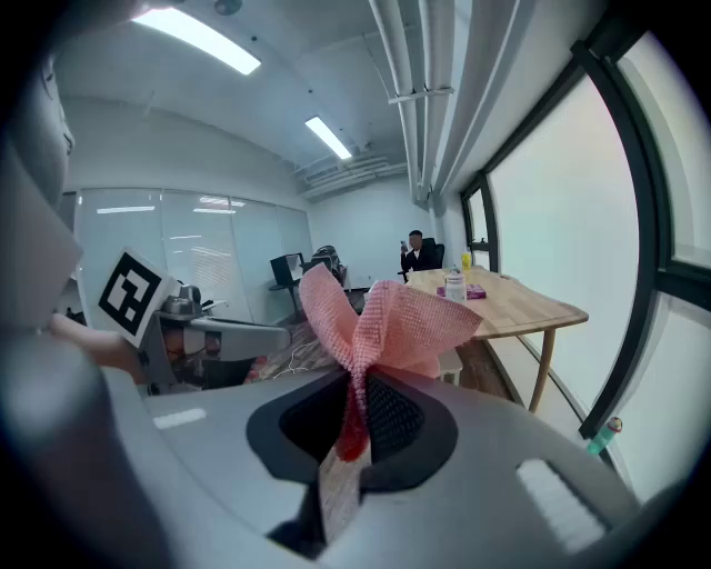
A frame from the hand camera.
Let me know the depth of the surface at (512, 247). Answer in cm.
Maybe 127.1 cm.
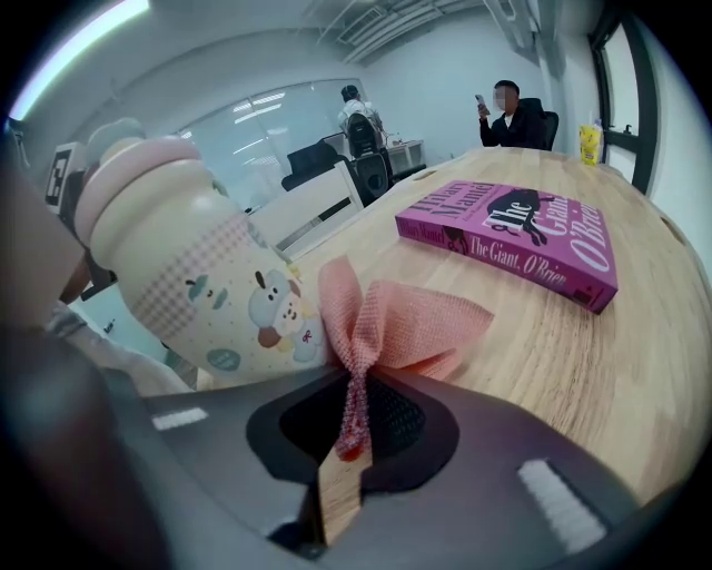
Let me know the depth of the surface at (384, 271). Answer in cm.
Maybe 19.0 cm.
